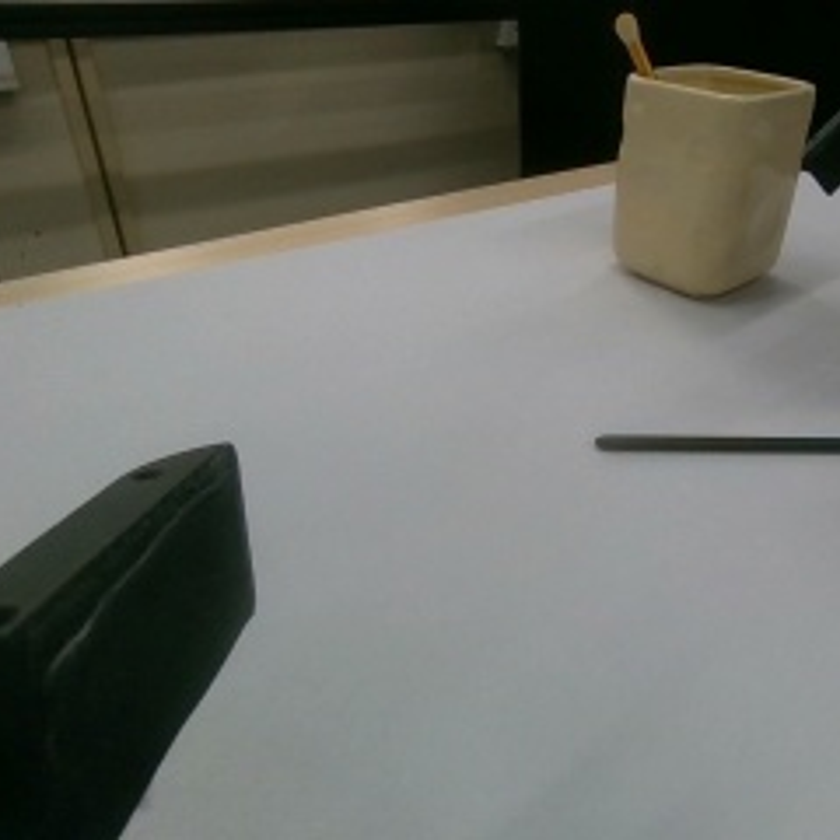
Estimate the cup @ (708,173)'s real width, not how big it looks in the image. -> 3.9in
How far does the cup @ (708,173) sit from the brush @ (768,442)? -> 6.2in
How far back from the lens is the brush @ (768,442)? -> 12.2in
